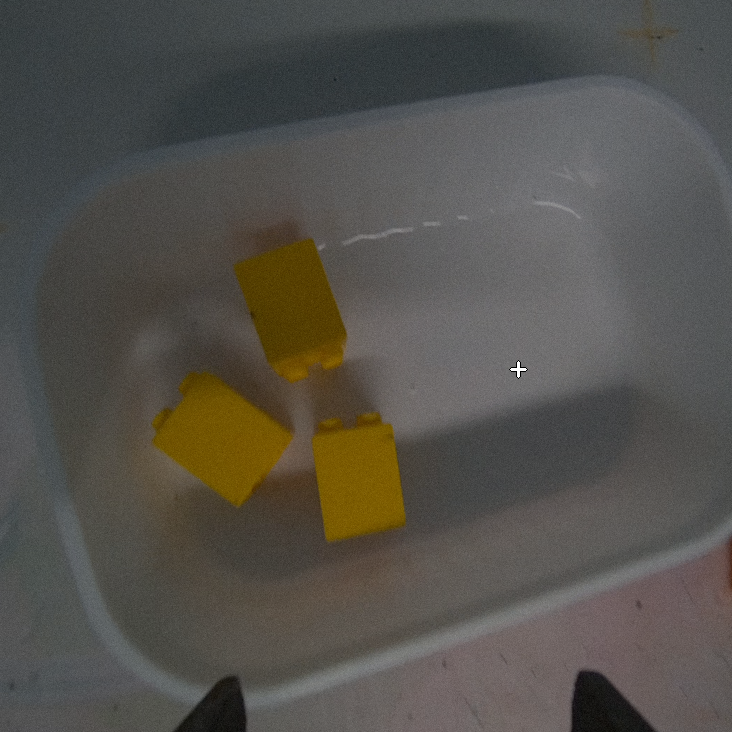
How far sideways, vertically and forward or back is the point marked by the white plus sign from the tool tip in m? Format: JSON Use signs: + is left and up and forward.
{"left_m": -0.055, "up_m": 0.007, "forward_m": 0.150}
